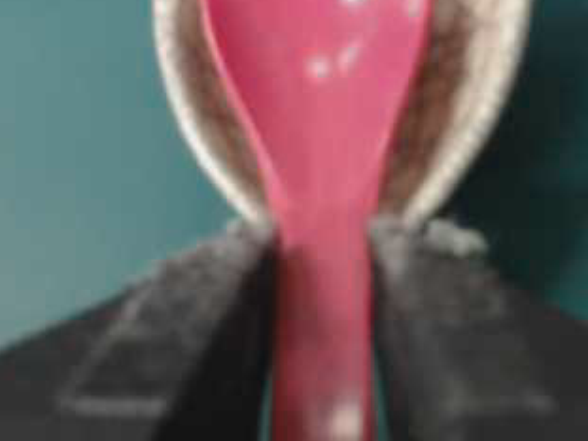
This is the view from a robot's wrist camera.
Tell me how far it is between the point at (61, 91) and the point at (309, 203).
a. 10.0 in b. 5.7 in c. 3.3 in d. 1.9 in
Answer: c
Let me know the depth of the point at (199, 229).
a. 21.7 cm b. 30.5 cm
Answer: a
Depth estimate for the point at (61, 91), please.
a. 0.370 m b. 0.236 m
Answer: b
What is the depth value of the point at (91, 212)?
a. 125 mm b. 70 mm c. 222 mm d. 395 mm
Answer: c
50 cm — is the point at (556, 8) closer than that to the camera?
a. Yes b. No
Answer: a
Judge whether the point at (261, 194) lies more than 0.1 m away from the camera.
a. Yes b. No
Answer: a
